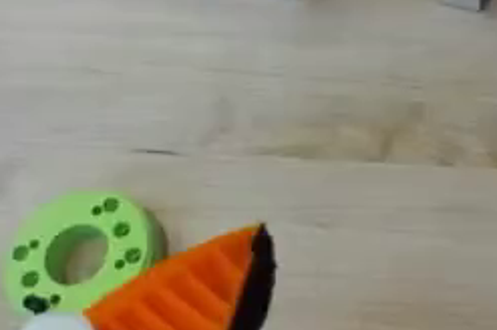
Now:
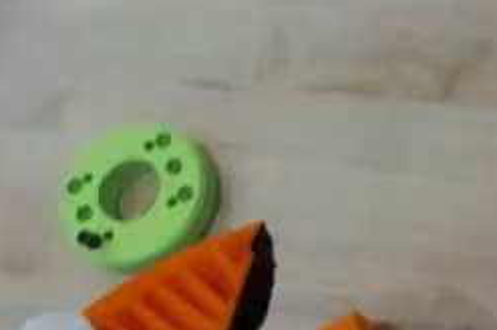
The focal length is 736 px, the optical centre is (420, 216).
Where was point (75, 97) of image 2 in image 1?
[20, 168]
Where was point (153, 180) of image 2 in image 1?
[101, 244]
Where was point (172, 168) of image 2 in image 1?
[119, 231]
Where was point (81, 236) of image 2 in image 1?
[27, 301]
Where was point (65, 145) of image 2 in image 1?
[10, 215]
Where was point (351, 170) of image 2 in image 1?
[295, 227]
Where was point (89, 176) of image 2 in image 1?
[36, 242]
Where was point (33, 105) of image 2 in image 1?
out of view
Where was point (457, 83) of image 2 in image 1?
[393, 144]
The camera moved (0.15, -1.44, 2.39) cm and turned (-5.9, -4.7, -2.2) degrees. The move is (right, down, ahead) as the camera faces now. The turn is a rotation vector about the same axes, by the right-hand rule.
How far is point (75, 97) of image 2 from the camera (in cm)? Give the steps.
Same point in image 1: (20, 168)
Lens distortion: small
With the camera's turn undone = (20, 168) rotated by (5.9, 4.7, 2.2) degrees = (94, 81)
Disparity in x = 94 - 75 = 19 px
Pixels from centre = 94 - 420 = -326 px
Depth = (focal length * move right - pixels from centre * move ahead) / disparity = (736 * 0.15 - (-326) * 2.39) / 19 = (110.4 - (-779.14)) / 19 = 889.54 / 19 = 46.8 cm
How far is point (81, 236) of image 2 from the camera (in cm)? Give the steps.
Same point in image 1: (27, 301)
Lens distortion: small
With the camera's turn undone = (27, 301) rotated by (5.9, 4.7, 2.2) degrees = (102, 210)
Disparity in y = 210 - 236 = -26 px
Pixels from centre = 210 - 216 = -6 px
Depth = (focal length * move down - pixels from centre * move ahead) / disparity = (736 * (-1.44) - (-6) * 2.39) / (-26) = (-1059.84 - (-14.34)) / (-26) = -1045.5 / (-26) = 40.2 cm
